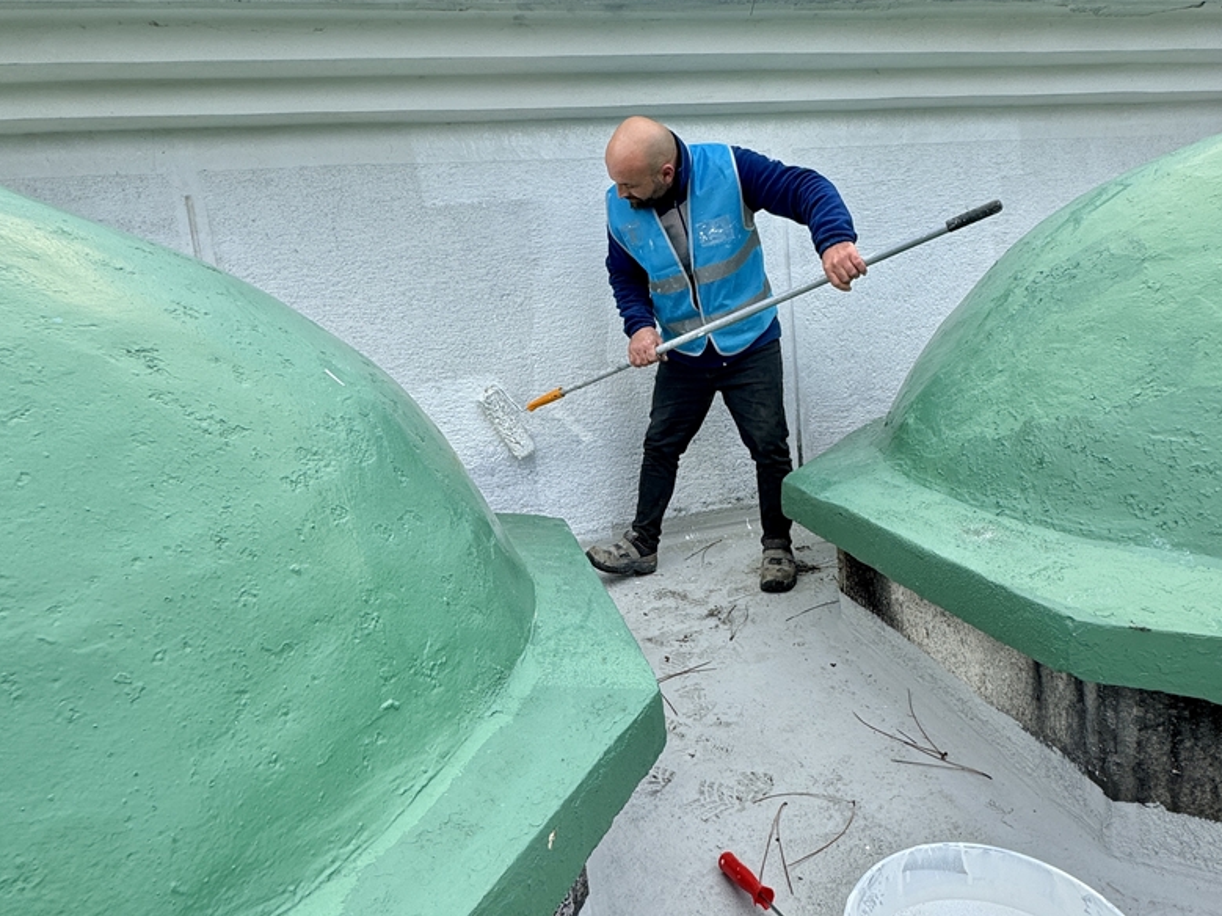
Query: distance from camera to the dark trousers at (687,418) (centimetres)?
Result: 344.3 centimetres
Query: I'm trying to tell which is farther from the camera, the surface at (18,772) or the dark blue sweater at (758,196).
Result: the dark blue sweater at (758,196)
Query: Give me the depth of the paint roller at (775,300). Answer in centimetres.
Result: 316.5 centimetres
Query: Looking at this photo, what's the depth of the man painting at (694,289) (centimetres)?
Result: 330.8 centimetres
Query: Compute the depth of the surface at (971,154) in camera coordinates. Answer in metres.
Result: 4.124 metres
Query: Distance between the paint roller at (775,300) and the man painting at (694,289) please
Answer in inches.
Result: 12.0 inches
